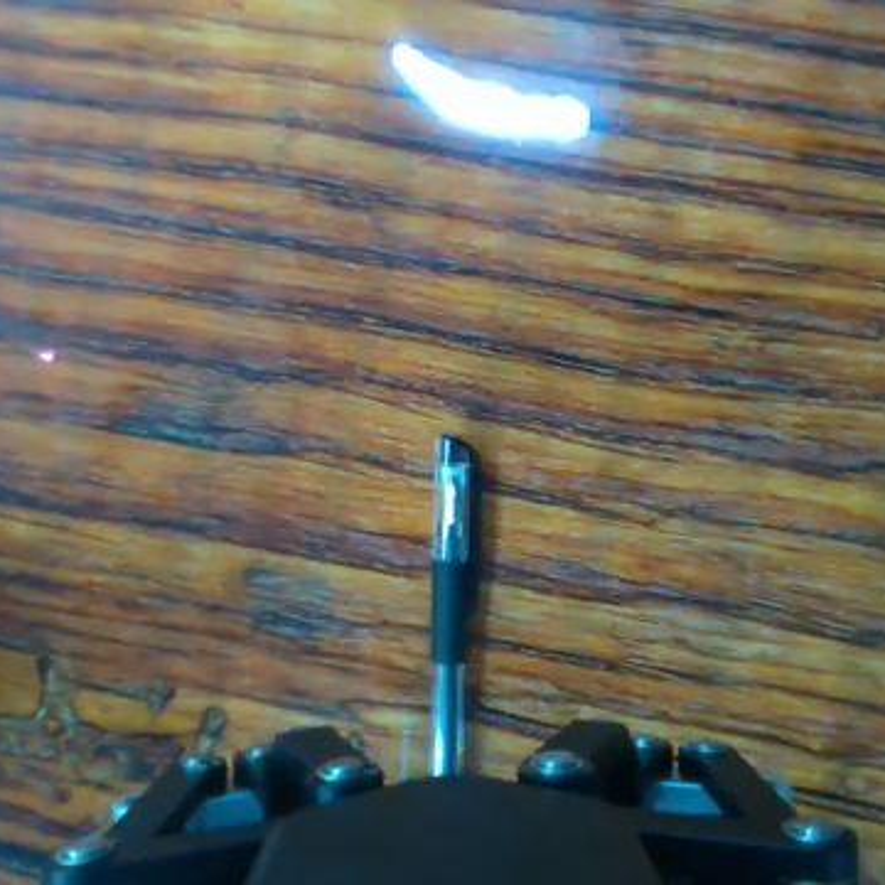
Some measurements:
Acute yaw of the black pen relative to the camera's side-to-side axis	90°
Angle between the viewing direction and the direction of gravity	4°
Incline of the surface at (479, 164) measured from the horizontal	0°
